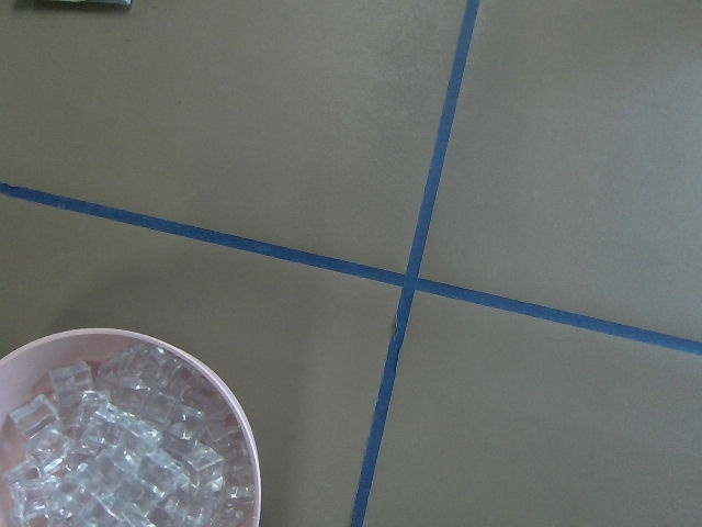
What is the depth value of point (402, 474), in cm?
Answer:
39.7 cm
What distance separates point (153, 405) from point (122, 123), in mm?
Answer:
233 mm
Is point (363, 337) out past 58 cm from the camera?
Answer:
no
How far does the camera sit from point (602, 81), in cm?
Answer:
42.5 cm
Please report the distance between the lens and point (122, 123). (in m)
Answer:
0.422 m
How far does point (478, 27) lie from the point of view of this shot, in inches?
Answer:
16.9 in
